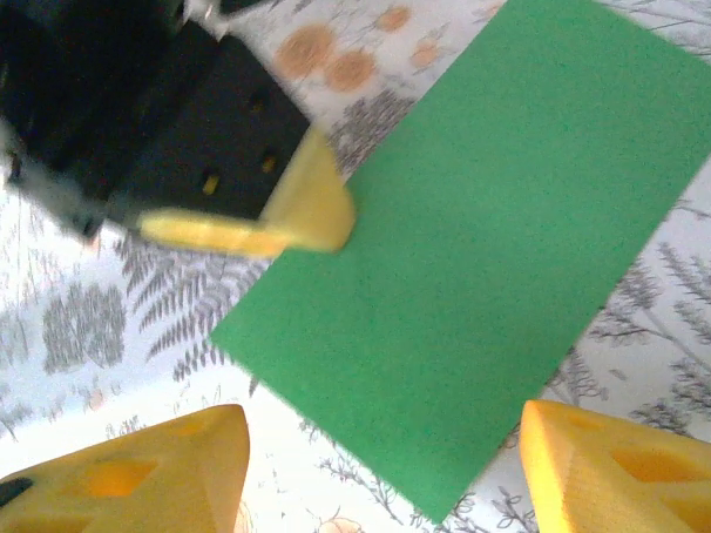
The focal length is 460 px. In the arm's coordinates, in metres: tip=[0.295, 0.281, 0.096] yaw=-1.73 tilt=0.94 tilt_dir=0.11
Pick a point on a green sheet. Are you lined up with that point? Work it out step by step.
Green sheet: at (522, 186)
Spot straight below the gripper: (459, 443)
Error right in the image ≈ 0.035 m
Error up in the image ≈ 0.087 m
Image right, in the arm's axes = (cos(yaw), sin(yaw)) = (cos(-1.73), sin(-1.73)) = (-0.159, -0.987)
Image up, in the arm's axes = (-sin(yaw), cos(yaw)) = (0.987, -0.159)
Move = error right × image right + error up × image up = 0.035 × (-0.159, -0.987) + 0.087 × (0.987, -0.159) = (0.080, -0.048) m
New position = tip + move = (0.295, 0.281) + (0.080, -0.048) = (0.375, 0.233) m
Length of the move = √(0.080² + (-0.048)²) = 0.093 m
Lined up (within 0.02 m)? 0.093 ≥ 0.02, so no
